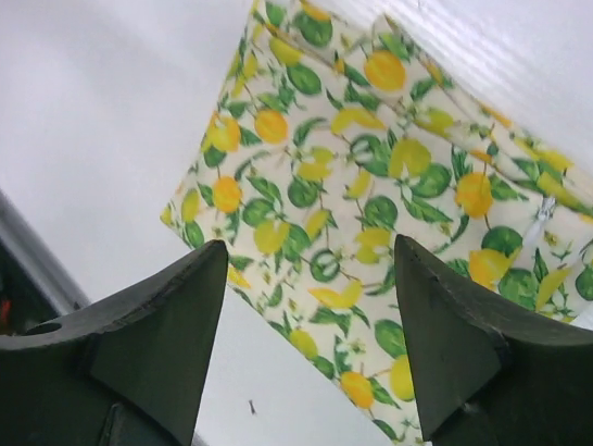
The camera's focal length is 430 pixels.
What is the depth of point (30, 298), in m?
0.453
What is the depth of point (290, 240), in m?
0.260
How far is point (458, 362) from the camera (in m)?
0.077
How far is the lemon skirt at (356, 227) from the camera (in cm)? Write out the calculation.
Real size ≈ 17.8 cm
Opposite edges: (268, 321), (476, 100)
Size in the image = √((476 − 268)² + (321 − 100)²) = 303 px
Depth = focal length × real size ÷ size in the image = 430 × 17.8 ÷ 303 = 25.3 cm
